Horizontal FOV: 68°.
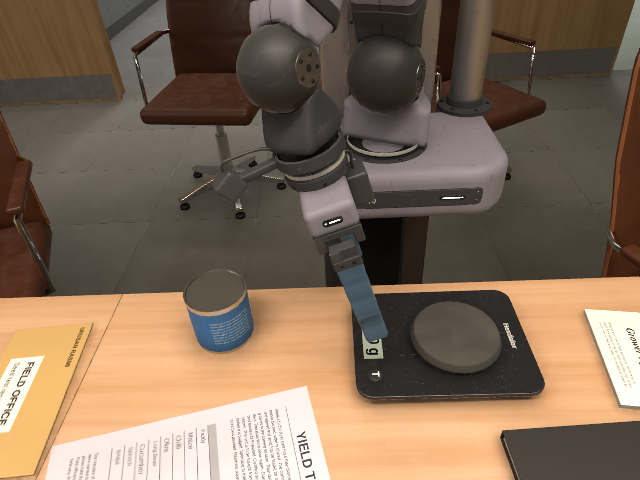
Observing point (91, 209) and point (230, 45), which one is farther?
point (91, 209)

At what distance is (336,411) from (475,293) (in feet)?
0.86

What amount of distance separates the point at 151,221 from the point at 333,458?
74.56 inches

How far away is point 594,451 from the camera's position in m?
0.49

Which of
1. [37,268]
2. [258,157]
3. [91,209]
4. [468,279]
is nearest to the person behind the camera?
[37,268]

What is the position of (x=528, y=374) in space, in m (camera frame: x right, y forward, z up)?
(0.246, 0.563, -0.159)

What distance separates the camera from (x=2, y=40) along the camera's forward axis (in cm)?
314.3

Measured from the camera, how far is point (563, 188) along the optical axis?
2231mm

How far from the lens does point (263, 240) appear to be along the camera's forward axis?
6.709ft

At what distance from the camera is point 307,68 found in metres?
0.38

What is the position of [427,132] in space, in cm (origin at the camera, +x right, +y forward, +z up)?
(15.5, 68.8, 15.5)

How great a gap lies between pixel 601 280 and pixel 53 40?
3.54m

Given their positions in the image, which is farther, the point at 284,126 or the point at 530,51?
the point at 530,51

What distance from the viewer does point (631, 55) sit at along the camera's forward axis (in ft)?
11.68

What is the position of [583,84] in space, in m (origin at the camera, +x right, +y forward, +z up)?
(1.759, 3.184, 1.038)

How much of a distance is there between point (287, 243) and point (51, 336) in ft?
4.52

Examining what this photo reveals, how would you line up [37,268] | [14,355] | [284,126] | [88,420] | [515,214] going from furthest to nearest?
[515,214]
[37,268]
[14,355]
[88,420]
[284,126]

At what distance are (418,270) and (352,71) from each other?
1.699 ft

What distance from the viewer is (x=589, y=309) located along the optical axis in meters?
0.65

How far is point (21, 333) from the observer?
67.7 cm

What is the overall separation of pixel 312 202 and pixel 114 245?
1.87 meters

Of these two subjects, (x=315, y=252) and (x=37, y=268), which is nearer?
(x=37, y=268)

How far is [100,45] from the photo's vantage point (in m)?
3.16
